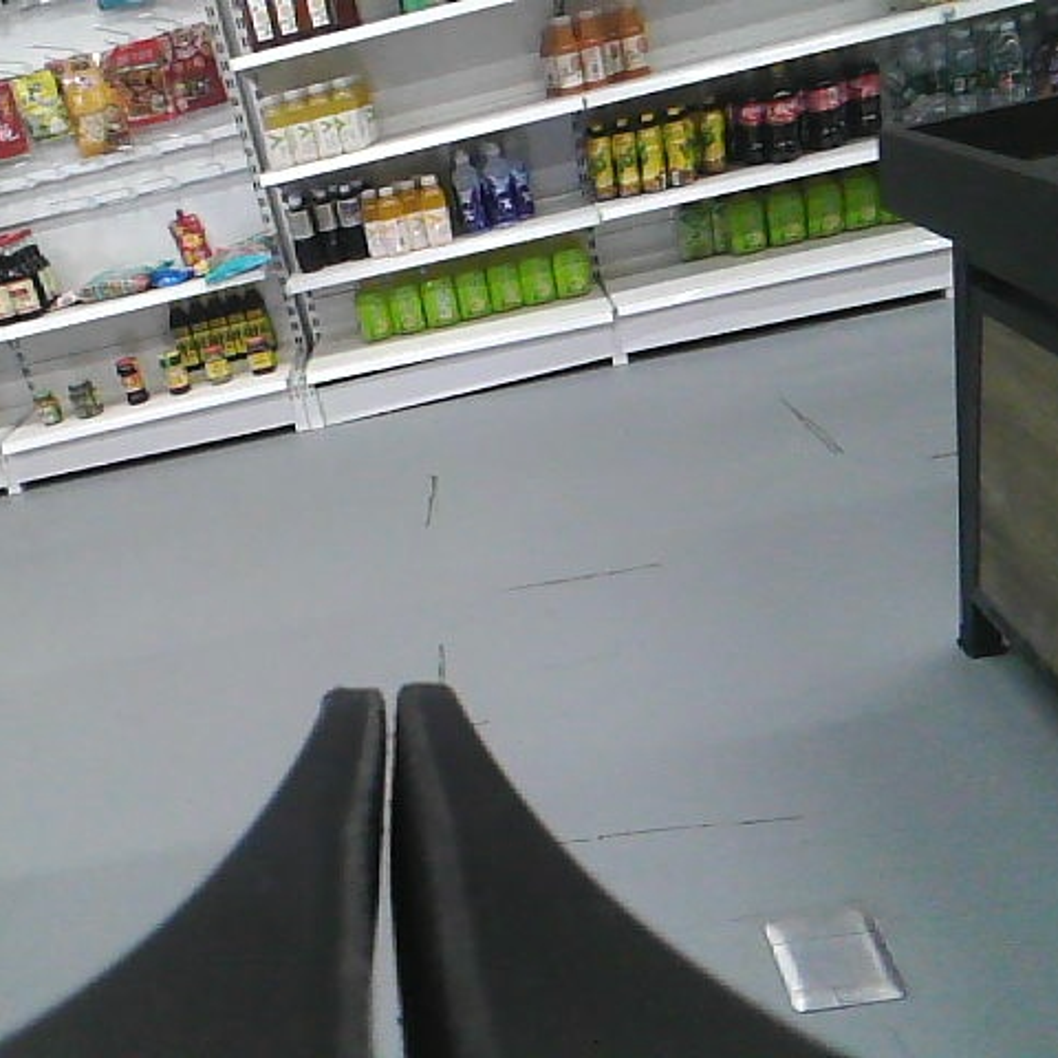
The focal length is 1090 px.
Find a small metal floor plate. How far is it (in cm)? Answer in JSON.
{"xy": [834, 959], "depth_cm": 118.2}
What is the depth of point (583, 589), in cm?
200.3
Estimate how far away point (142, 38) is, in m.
3.15
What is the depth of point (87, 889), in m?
1.56
